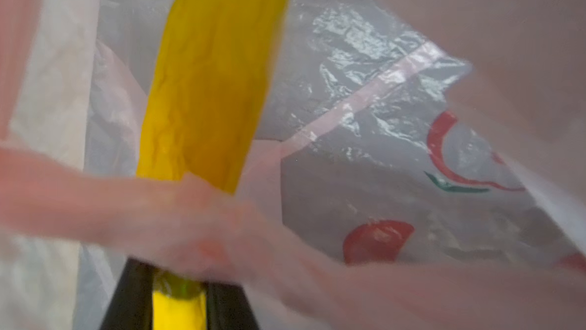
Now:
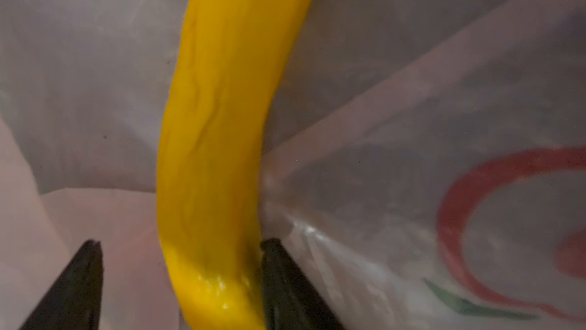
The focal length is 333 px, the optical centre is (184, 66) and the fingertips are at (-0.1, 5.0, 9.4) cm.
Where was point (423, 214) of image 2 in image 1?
[418, 138]
